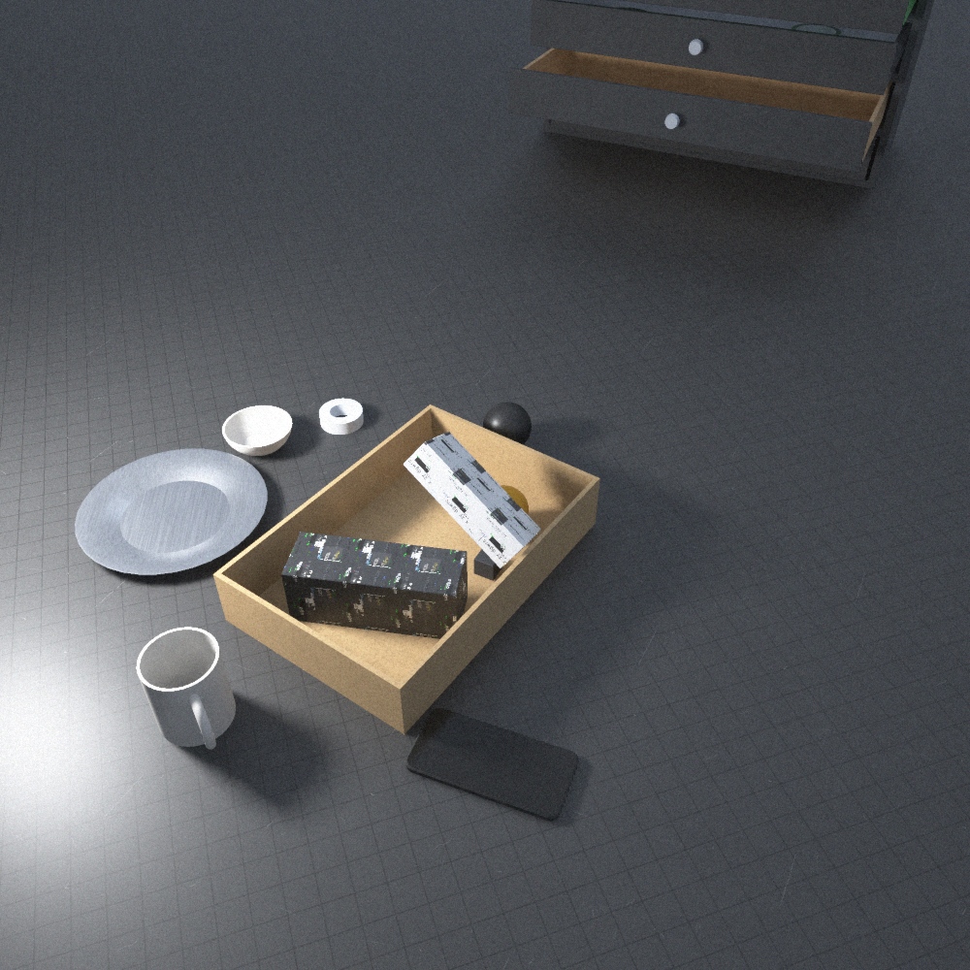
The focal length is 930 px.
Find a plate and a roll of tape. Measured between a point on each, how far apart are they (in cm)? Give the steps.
Plate: pixel (171, 511), depth ≈ 118.1 cm
Roll of tape: pixel (343, 422), depth ≈ 129.7 cm
Difference in the image plane ≈ 23.6 cm
Depth difference = 129.7 − 118.1 = 11.6 cm
Distance = √(difference in the image plane² + depth difference²) = √(23.6² + 11.6²) = 26.3 cm
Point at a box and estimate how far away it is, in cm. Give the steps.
Location: (375, 585)
Opposite edges: (369, 628), (379, 542)
Size in pixels = √((379 − 369)² + (628 − 542)²) = 87 px
Physical size ≈ 9.6 cm
Depth = focal length × physical size / size in pixels = 930 × 9.6 / 87 = 102.6 cm
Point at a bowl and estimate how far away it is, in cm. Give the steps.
Location: (257, 430)
Opposite edges: (222, 430), (290, 430)
Size in pixels = 290 − 222 = 68 px
Physical size ≈ 9.1 cm
Depth = focal length × physical size / size in pixels = 930 × 9.1 / 68 = 124.5 cm
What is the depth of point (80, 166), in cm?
202.4
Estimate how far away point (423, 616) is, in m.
1.00
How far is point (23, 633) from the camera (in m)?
1.03
